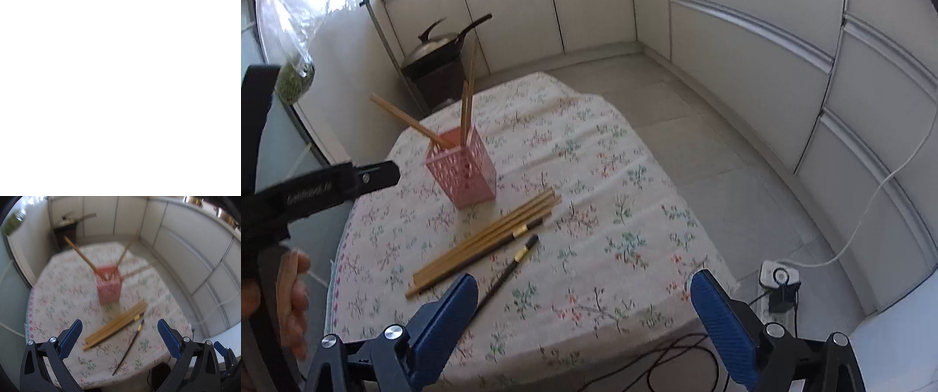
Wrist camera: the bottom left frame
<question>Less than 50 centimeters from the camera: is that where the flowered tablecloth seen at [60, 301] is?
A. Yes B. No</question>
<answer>A. Yes</answer>
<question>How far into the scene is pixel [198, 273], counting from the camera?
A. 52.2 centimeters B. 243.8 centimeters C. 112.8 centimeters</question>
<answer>A. 52.2 centimeters</answer>
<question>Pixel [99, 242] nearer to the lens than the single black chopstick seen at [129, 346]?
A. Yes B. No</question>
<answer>B. No</answer>
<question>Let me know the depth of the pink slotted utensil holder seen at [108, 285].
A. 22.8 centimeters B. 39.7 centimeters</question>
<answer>A. 22.8 centimeters</answer>
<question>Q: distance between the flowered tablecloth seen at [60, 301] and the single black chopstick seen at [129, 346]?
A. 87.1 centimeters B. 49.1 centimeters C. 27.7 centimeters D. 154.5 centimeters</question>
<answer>C. 27.7 centimeters</answer>
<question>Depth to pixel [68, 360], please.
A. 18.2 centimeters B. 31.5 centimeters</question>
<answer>A. 18.2 centimeters</answer>
